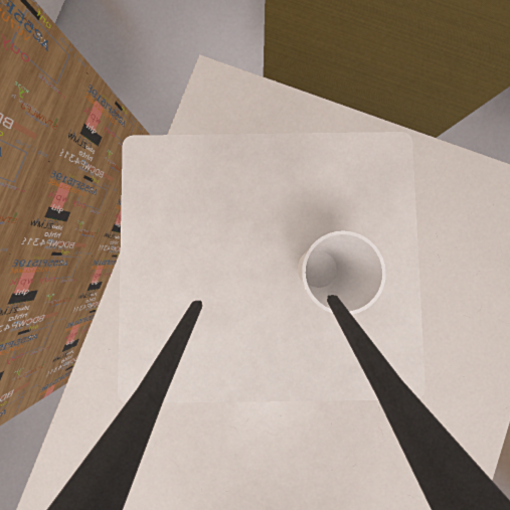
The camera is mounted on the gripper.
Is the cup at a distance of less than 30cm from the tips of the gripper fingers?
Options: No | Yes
Yes
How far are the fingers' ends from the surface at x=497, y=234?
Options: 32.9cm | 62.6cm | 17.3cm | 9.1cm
32.9cm
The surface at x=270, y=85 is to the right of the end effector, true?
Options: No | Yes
Yes
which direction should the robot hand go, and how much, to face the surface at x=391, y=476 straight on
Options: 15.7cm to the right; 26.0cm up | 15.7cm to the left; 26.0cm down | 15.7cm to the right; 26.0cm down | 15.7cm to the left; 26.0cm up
15.7cm to the right; 26.0cm down
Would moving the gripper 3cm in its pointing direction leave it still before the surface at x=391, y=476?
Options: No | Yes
No
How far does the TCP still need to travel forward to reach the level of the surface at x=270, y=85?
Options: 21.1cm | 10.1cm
21.1cm
